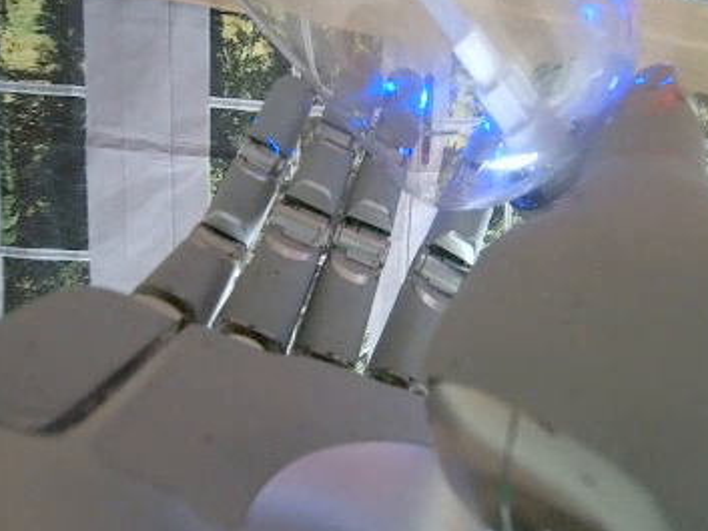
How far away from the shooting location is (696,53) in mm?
529

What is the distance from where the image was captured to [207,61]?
60.2 cm

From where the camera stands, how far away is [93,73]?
1.947 ft

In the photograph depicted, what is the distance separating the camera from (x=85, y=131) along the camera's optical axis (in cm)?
60.3

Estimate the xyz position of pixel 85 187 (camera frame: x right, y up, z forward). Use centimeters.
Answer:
(-35.0, 9.6, 61.4)

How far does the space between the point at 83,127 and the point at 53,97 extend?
1.85 inches

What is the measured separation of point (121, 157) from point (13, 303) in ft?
0.759

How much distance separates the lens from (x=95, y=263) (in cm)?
63.1

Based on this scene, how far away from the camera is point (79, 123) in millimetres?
601

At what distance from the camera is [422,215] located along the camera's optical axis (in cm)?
66.3

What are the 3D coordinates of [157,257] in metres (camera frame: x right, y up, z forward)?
(-0.267, 0.011, 0.638)

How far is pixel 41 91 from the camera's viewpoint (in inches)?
23.35

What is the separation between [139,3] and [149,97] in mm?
107

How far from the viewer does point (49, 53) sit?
58.7 centimetres

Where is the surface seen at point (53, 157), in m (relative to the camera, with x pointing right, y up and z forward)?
(-0.385, 0.130, 0.605)

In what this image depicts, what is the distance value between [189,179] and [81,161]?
0.134m
